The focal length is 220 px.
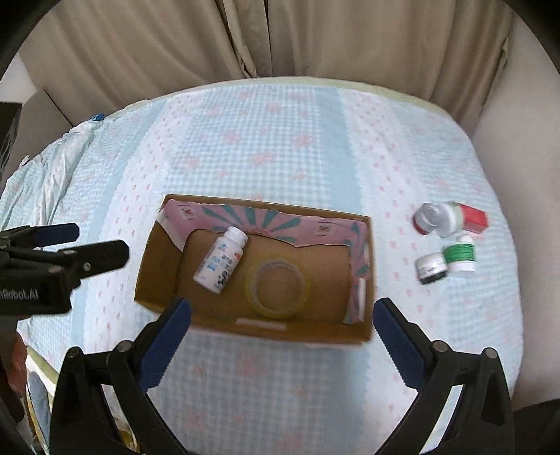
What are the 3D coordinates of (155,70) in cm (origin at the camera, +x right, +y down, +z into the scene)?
(-48.5, -63.8, 53.8)

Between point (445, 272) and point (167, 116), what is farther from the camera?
point (167, 116)

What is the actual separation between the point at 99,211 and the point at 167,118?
1.166 ft

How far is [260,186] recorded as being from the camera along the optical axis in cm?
41.6

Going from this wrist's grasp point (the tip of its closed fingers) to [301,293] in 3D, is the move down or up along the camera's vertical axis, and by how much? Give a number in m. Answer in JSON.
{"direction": "down", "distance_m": 0.045}

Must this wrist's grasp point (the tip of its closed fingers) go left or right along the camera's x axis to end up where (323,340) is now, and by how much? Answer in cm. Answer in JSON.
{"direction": "right", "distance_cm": 4.6}

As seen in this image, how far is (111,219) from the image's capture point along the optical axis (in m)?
0.41

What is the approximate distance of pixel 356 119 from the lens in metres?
0.49

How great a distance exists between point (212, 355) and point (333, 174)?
1.319 feet

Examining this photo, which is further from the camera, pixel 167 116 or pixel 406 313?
pixel 167 116

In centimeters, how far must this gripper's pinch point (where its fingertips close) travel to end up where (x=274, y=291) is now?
21.0

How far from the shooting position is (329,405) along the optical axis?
0.825 ft

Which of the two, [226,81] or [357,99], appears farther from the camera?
[226,81]

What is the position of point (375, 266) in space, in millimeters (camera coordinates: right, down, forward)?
(164, 53, 344)

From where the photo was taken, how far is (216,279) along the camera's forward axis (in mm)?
302

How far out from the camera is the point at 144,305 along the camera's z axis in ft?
0.78

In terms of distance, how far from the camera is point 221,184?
0.42 m

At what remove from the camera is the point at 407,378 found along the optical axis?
0.06 metres

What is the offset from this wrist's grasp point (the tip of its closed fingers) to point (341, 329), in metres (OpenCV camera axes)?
(0.081, 0.088, 0.132)

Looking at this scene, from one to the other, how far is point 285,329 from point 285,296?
8.5cm

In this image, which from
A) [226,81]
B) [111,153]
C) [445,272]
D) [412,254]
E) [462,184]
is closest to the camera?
[445,272]

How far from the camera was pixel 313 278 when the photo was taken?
1.115ft

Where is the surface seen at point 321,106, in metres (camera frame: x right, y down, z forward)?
(0.114, -0.361, 0.514)

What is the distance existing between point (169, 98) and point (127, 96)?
10.93 inches

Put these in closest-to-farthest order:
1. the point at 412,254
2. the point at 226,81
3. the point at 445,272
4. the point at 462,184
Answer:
1. the point at 445,272
2. the point at 412,254
3. the point at 462,184
4. the point at 226,81

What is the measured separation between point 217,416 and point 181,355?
12.0 centimetres

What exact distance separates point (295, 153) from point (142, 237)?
376 mm
